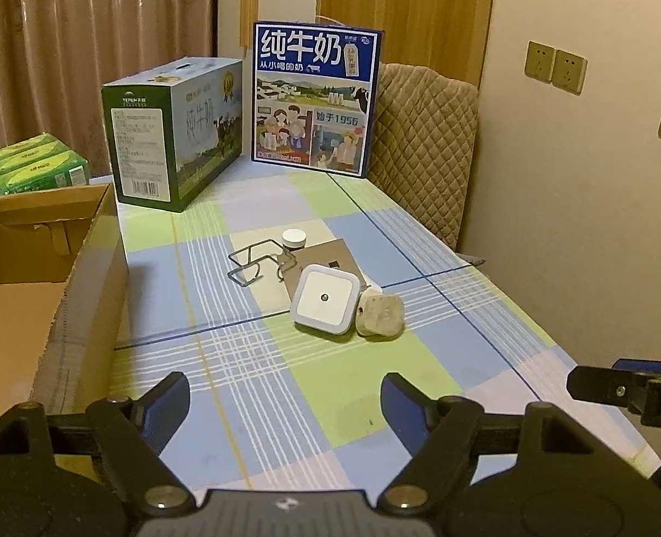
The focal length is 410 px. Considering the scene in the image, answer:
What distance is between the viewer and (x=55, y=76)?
1.126 m

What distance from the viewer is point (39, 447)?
61mm

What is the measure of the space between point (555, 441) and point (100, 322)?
36.1cm

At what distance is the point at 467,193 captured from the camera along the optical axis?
3.756 ft

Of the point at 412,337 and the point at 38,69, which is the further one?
the point at 38,69

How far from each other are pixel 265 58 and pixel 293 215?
0.300 m

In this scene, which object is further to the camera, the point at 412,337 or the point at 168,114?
the point at 168,114

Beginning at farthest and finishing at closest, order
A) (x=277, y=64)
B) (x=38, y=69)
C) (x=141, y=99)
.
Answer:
(x=38, y=69), (x=277, y=64), (x=141, y=99)

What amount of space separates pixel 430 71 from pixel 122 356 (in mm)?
846

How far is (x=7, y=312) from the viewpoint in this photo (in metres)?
0.378

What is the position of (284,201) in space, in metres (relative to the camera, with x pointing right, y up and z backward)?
(-0.074, 0.111, -0.663)

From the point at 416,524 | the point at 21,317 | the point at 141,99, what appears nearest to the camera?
the point at 416,524

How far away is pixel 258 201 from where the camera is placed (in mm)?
654

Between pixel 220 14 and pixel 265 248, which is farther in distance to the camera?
pixel 220 14

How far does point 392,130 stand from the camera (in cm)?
86.5

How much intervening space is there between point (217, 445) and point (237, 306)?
177 millimetres

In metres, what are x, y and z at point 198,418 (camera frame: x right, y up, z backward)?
(-0.113, -0.131, -0.327)

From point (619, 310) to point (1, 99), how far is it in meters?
1.916

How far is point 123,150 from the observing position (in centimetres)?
55.1

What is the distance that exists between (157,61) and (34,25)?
0.498 metres

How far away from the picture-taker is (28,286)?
1.377 ft

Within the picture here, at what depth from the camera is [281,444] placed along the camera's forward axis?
319mm

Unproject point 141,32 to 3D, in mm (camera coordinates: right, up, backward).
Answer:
(-639, 839, -1153)
